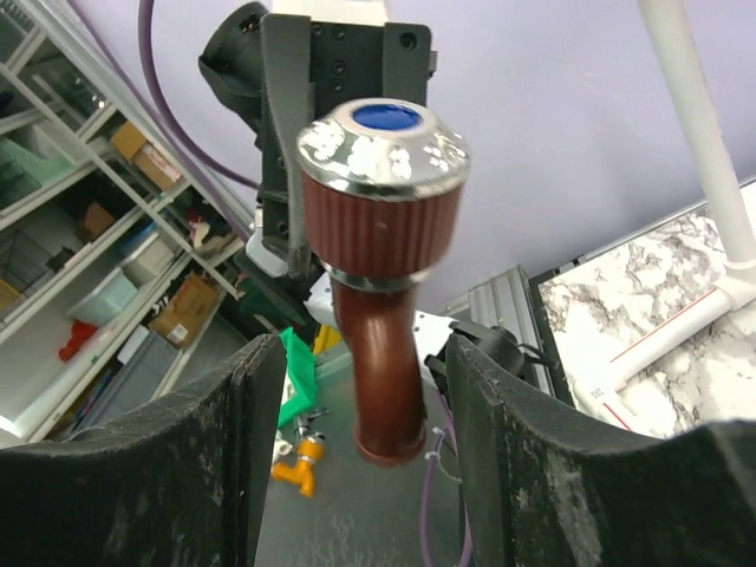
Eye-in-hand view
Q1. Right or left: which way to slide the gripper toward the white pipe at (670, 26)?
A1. right

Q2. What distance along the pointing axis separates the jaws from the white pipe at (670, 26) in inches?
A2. 10.6

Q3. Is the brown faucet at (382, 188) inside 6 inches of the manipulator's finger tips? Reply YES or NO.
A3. YES

